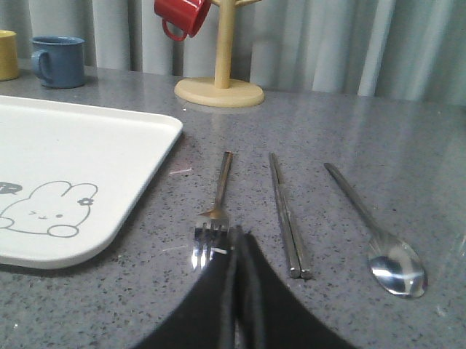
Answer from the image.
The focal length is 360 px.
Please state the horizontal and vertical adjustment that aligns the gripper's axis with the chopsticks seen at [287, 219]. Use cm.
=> Move 4.1 cm to the right and 6.8 cm down.
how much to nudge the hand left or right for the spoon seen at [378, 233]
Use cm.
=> My estimate is 11.0 cm to the right.
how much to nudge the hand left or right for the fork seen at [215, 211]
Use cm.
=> My estimate is 1.6 cm to the left.
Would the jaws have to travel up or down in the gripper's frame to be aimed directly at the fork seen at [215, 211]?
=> To aim directly at the fork seen at [215, 211], the end effector must shift, in its own frame, down.
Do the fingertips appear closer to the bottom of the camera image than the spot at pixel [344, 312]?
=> No.
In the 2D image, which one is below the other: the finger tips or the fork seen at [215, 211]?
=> In the 2D image, the finger tips are below the fork seen at [215, 211].
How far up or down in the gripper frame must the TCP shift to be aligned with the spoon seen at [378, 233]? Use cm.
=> The TCP, moving up or down in the gripper's frame to center on the spoon seen at [378, 233], needs to go 7.5 cm down.
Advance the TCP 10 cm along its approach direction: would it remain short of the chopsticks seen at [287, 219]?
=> Yes.
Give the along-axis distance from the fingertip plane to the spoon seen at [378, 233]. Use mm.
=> Approx. 145 mm.
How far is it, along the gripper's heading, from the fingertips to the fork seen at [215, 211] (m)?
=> 0.151 m ahead.
